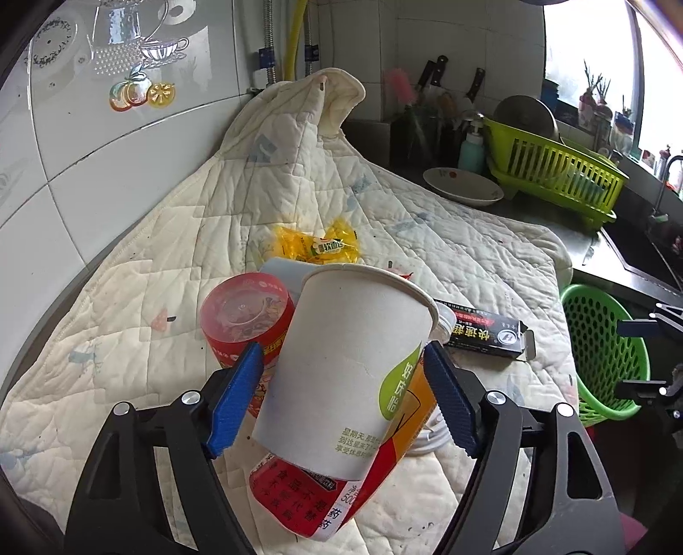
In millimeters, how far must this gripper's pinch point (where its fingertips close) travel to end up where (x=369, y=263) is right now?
224

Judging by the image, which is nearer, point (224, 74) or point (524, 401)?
point (524, 401)

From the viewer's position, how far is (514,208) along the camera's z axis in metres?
0.489

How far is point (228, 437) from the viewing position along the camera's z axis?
68mm

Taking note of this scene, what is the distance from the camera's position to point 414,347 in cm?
10.2

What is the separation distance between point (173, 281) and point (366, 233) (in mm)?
276

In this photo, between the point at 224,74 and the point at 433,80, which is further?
the point at 433,80

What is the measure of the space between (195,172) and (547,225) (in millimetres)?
664

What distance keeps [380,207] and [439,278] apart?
16.9 centimetres

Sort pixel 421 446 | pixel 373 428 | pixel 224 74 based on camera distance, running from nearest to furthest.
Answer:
pixel 373 428 < pixel 421 446 < pixel 224 74

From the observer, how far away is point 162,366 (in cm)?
22.1

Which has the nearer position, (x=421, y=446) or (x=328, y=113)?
(x=421, y=446)

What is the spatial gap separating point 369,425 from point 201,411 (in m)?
0.058

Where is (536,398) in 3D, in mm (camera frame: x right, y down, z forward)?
(190, 121, 187)

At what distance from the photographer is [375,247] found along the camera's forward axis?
14.41 inches

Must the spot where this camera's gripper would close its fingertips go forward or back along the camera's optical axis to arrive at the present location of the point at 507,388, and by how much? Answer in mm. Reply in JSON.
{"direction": "forward", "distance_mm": 70}

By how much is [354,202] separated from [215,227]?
22.4cm

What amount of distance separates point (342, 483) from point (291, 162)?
0.345m

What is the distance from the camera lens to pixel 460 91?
61.4 cm

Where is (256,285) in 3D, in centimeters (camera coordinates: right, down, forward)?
(-5.3, 0.6, 15.3)

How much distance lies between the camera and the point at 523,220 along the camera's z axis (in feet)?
1.479

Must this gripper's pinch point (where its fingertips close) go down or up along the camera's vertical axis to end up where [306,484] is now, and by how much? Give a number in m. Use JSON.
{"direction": "down", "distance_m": 0.075}

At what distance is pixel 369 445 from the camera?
8.4cm

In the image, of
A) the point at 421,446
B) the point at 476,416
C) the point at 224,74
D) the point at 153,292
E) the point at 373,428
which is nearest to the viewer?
the point at 476,416

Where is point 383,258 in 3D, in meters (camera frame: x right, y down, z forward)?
(0.053, -0.023, 0.348)

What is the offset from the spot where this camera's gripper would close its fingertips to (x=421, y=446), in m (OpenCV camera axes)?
(0.061, 0.099, 0.038)

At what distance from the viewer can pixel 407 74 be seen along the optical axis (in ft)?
2.093
